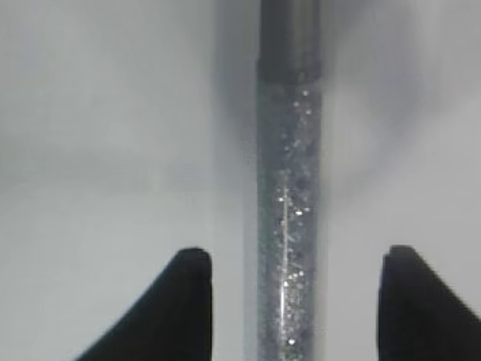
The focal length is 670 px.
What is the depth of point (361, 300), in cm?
16.7
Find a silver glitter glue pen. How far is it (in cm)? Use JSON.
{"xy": [290, 44], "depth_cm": 13.7}
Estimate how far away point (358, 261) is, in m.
0.164
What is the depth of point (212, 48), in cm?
14.6
